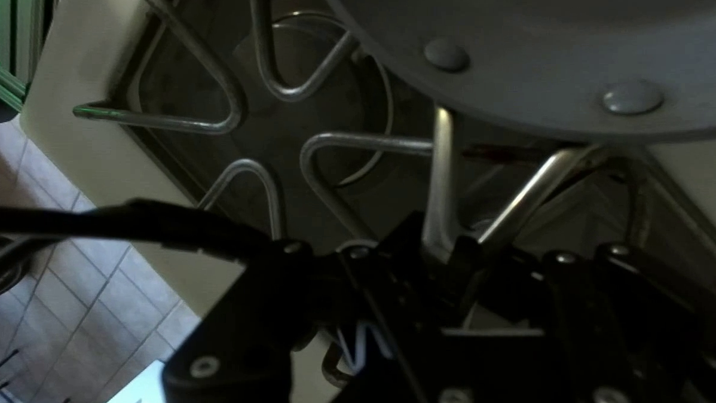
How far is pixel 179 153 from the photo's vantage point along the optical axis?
289 mm

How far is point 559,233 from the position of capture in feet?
0.691

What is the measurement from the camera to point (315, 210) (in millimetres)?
262

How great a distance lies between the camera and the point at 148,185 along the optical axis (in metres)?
0.300

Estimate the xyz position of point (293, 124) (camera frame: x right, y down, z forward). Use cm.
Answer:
(-3.5, -4.1, 23.3)

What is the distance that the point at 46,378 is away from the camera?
3.082 meters

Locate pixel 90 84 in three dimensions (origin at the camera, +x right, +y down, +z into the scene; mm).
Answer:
(-171, -75, 279)

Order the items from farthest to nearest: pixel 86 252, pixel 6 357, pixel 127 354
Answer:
1. pixel 6 357
2. pixel 127 354
3. pixel 86 252

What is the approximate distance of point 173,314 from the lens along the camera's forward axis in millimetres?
2143

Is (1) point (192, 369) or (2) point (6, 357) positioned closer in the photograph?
(1) point (192, 369)

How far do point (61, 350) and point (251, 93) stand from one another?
3.334 meters

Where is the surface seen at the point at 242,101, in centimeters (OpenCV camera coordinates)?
(-5.5, -4.8, 20.9)

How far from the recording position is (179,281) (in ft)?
1.074

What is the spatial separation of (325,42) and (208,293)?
206 mm

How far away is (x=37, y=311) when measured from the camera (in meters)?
2.717

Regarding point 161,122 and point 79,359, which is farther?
point 79,359

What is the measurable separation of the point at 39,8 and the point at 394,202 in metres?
0.354

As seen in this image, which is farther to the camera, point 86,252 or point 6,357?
point 6,357

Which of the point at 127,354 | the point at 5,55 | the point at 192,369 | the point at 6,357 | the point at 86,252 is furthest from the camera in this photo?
the point at 6,357

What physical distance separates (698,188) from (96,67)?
0.325 metres

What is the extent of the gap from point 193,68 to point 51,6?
21.9 cm

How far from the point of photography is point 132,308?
2266 millimetres

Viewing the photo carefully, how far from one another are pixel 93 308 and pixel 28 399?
171.5cm
